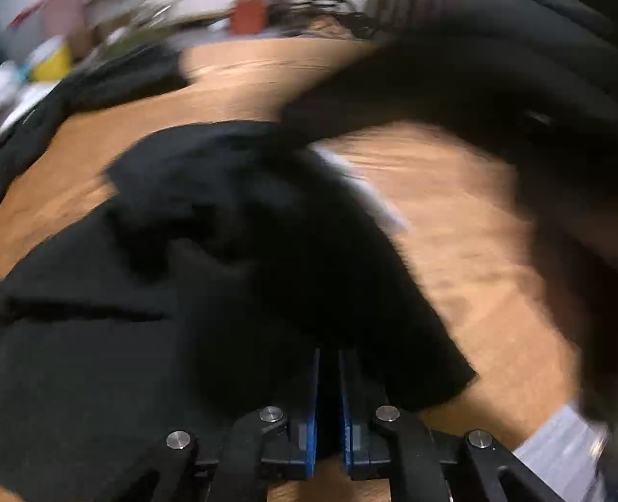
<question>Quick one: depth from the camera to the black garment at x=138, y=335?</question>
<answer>~14.3 centimeters</answer>
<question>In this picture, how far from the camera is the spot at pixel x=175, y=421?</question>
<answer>~11.9 centimeters</answer>
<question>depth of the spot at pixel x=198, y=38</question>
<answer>~160.9 centimeters</answer>
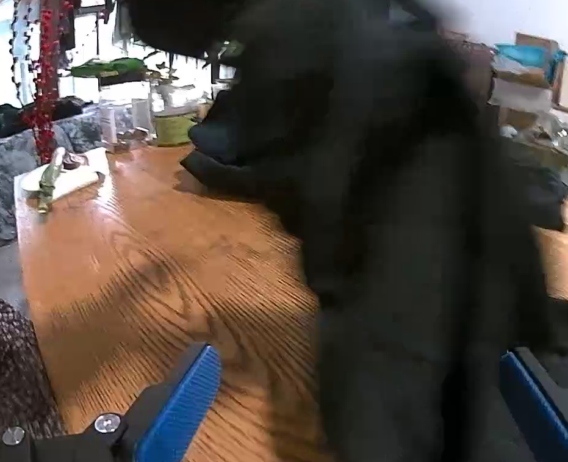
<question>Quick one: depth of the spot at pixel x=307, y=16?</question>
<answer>~12.5 centimeters</answer>
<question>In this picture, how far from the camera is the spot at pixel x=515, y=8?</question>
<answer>~205.2 centimeters</answer>
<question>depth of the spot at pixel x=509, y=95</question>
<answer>~195.3 centimeters</answer>
